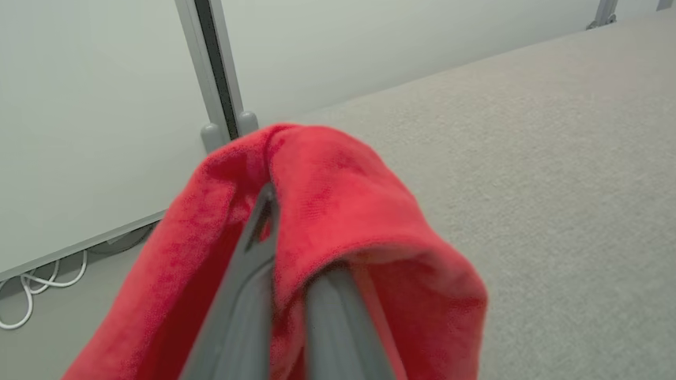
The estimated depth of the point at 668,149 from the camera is 37.0 centimetres.
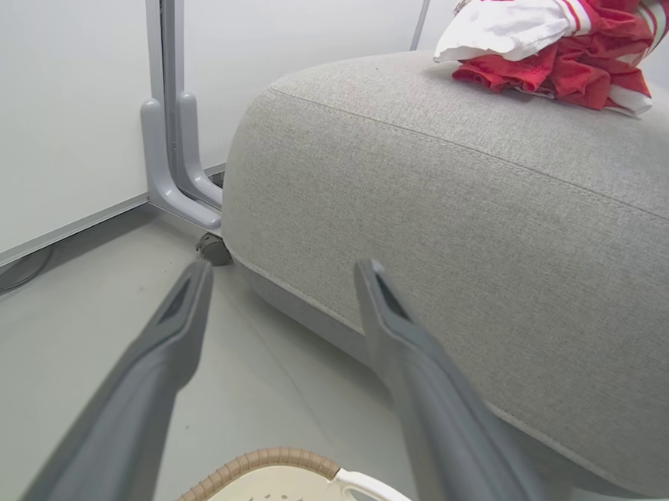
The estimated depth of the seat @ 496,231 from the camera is 30.9 centimetres.
